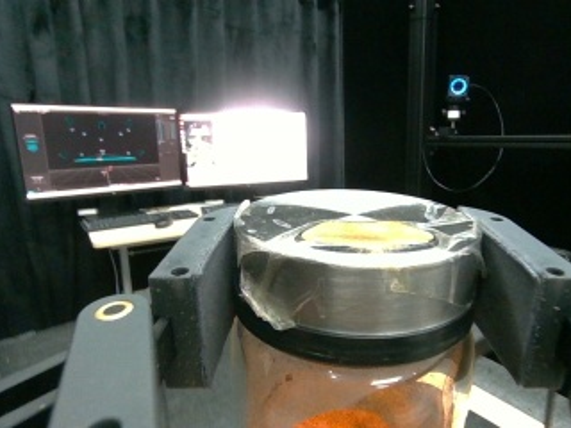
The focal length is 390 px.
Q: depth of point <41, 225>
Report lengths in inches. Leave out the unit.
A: 73.6
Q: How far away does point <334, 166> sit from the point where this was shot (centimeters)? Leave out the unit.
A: 259.9
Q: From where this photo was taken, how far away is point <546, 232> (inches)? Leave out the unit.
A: 47.6
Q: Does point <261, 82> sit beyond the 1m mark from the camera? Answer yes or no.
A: yes
